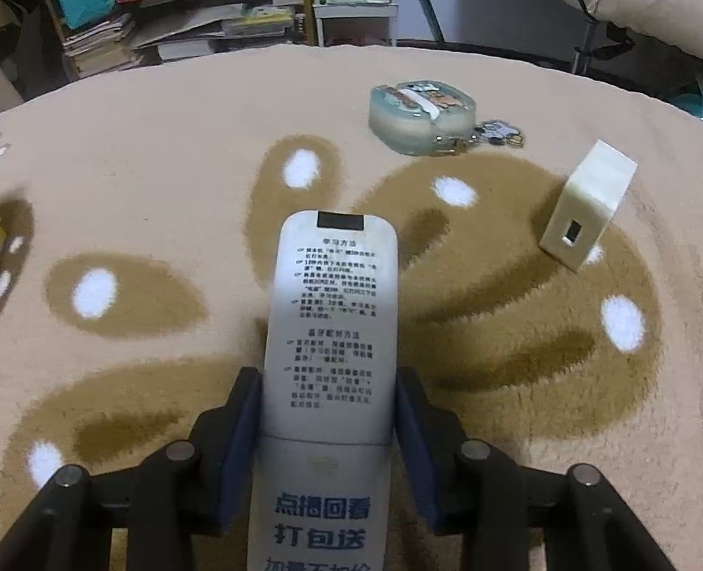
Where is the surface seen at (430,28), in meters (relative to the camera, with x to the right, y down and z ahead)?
(0.268, -0.820, 1.015)

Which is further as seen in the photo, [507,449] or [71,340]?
[71,340]

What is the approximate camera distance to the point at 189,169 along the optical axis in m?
0.20

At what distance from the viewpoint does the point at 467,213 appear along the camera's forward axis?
0.580 ft

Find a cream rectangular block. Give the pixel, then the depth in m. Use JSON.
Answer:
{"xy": [586, 208], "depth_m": 0.131}

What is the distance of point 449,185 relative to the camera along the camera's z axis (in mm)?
187

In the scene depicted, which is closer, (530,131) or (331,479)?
(331,479)

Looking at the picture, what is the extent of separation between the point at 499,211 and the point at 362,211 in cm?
6.8

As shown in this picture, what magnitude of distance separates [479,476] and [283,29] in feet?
3.34

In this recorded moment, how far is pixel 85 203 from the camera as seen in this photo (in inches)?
7.27

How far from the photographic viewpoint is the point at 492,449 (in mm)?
76

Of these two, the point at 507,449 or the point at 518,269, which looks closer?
the point at 507,449

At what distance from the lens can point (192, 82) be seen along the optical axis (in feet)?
0.87

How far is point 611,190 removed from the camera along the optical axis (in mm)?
128

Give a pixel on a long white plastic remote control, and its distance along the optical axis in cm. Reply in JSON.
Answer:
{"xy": [328, 364], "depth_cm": 10.7}

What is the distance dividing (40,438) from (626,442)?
0.24m

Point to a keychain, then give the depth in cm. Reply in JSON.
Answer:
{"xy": [421, 115], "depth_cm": 18.5}

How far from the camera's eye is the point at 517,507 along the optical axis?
2.30 inches

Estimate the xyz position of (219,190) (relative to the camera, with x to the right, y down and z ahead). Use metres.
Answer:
(-0.068, -0.049, 0.187)

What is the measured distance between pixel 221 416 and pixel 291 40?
101.7 centimetres
